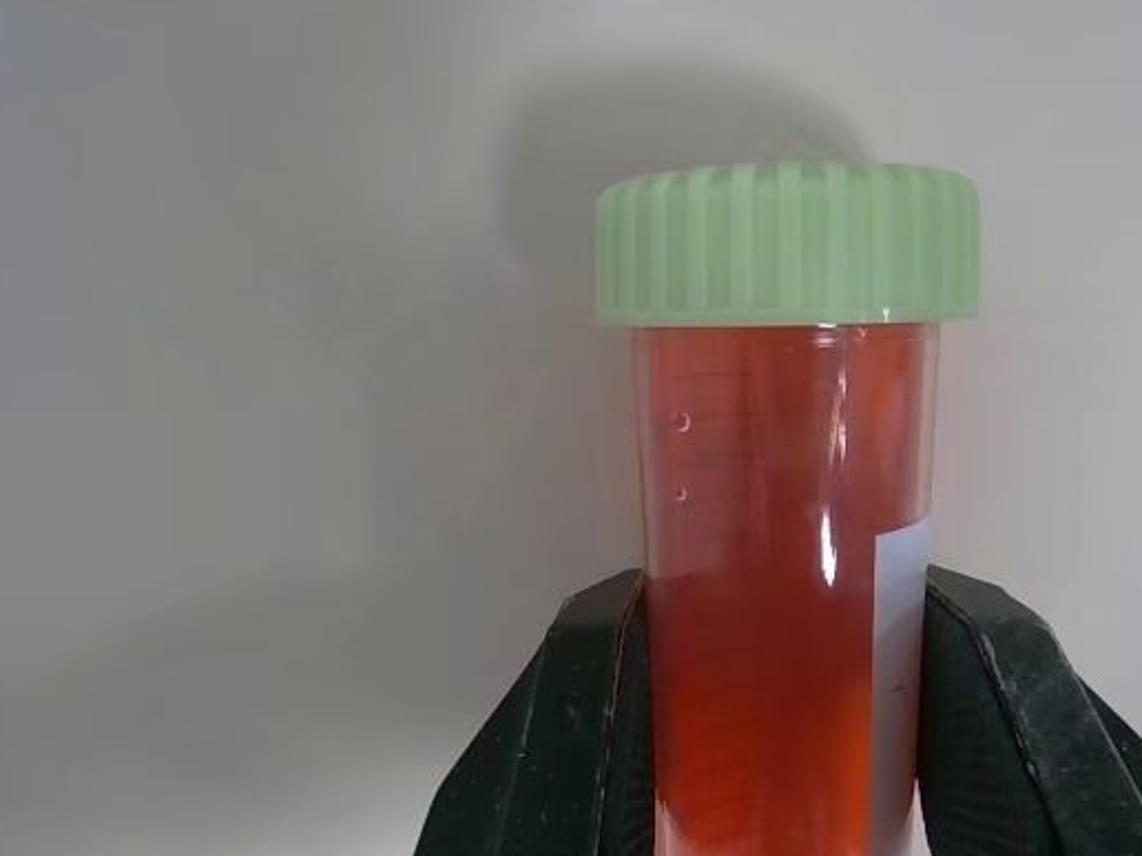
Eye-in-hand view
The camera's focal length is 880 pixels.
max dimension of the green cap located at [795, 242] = 4 cm
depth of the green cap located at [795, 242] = 7 cm
